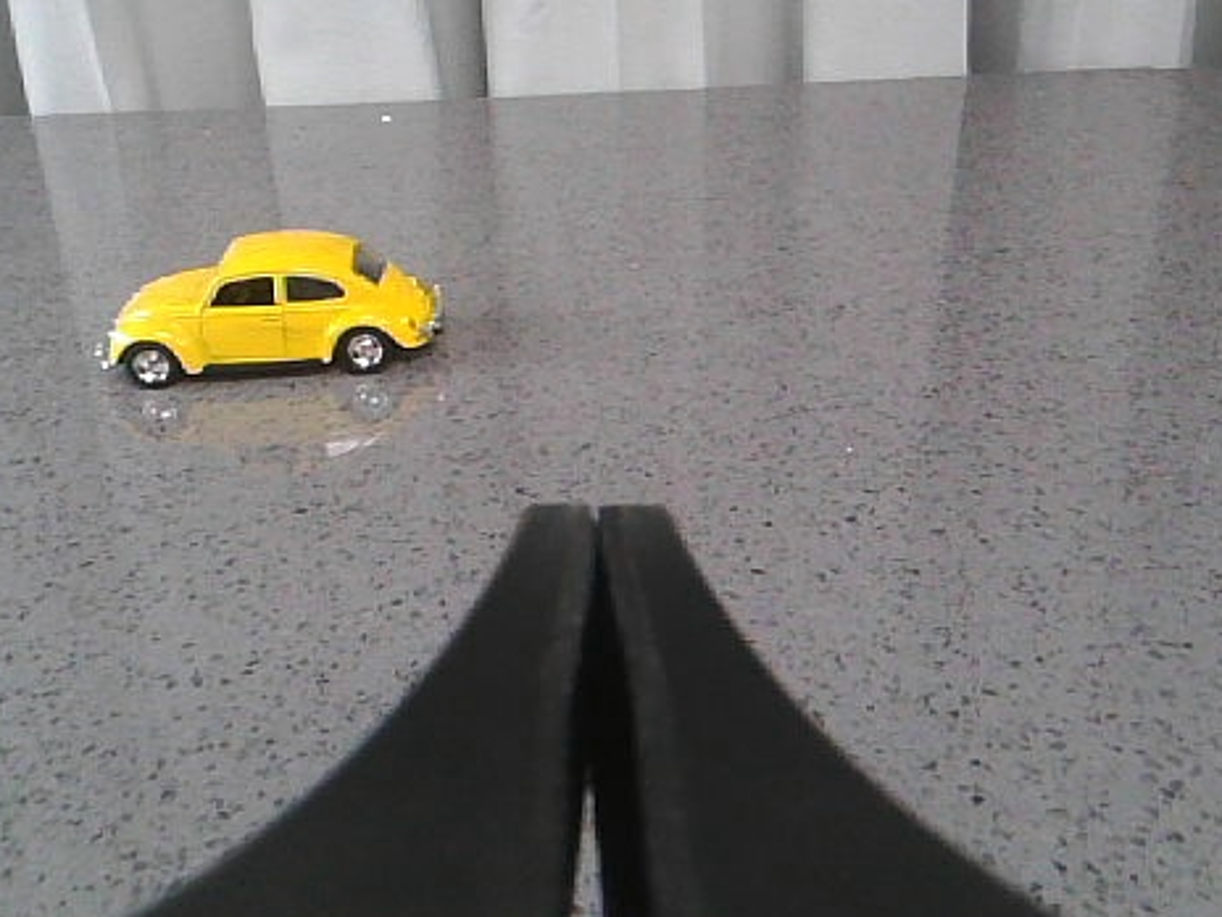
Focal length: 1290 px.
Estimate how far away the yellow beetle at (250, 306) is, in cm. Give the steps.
True span: about 10.4 cm
Opposite edges: (119, 315), (440, 294)
Apparent span = sqrt((440 - 119)^2 + (315 - 294)^2) = 322 px
Depth = focal length * true span / apparent span = 1290 * 10.4 / 322 = 41.7 cm
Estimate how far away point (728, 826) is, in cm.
6.7
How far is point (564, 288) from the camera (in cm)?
49.1
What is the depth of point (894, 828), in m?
0.068
